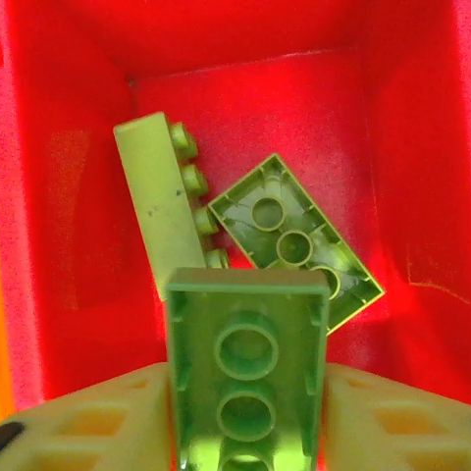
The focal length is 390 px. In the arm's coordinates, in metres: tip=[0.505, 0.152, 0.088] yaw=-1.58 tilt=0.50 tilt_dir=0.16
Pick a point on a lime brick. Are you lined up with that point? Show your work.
Lime brick: at (246, 363)
Where the gripper would land: (246, 382)
Error right in the picture ≈ 0.001 m
Error up in the picture ≈ 0.009 m
Picture right, in the arm's axes = (cos(yaw), sin(yaw)) = (cos(-1.58), sin(-1.58)) = (-0.009, -1.000)
Picture up, in the arm's axes = (-sin(yaw), cos(yaw)) = (1.000, -0.009)
Move = error right · picture right + error up · picture up = 0.001 · (-0.009, -1.000) + 0.009 · (1.000, -0.009) = (0.009, -0.001) m
Goal = tip + move = (0.505, 0.152) + (0.009, -0.001) = (0.514, 0.151) m
Distance to move = √(0.009² + (-0.001)²) = 0.009 m
Lined up (within 0.02 m)? 0.009 < 0.02, so yes
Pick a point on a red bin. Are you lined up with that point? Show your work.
Red bin: at (416, 196)
Where the gripper would land: (246, 382)
Error right in the picture ≈ 0.051 m
Error up in the picture ≈ 0.048 m
Picture right, in the arm's axes = (cos(yaw), sin(yaw)) = (cos(-1.58), sin(-1.58)) = (-0.009, -1.000)
Picture up, in the arm's axes = (-sin(yaw), cos(yaw)) = (1.000, -0.009)
Move = error right · picture right + error up · picture up = 0.051 · (-0.009, -1.000) + 0.048 · (1.000, -0.009) = (0.048, -0.051) m
Goal = tip + move = (0.505, 0.152) + (0.048, -0.051) = (0.553, 0.101) m
Distance to move = √(0.048² + (-0.051)²) = 0.070 m
Lined up (within 0.02 m)? 0.070 ≥ 0.02, so no
